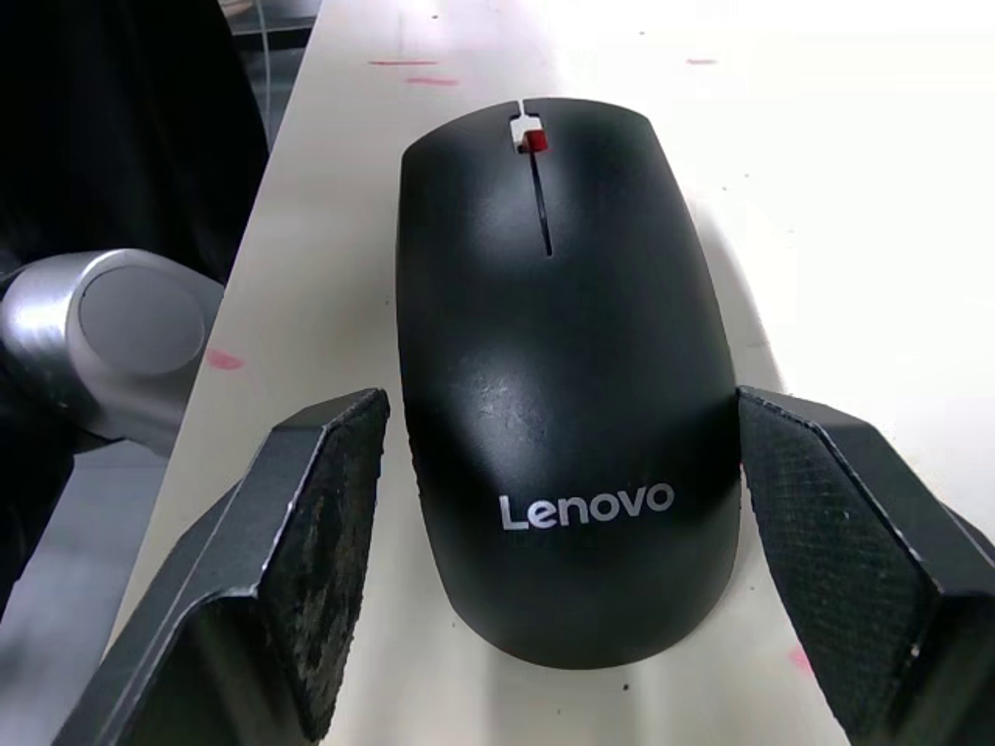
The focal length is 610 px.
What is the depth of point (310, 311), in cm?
14.5
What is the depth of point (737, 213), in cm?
15.7
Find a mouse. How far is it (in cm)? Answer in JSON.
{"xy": [568, 381], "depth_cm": 9.6}
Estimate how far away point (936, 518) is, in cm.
6.2
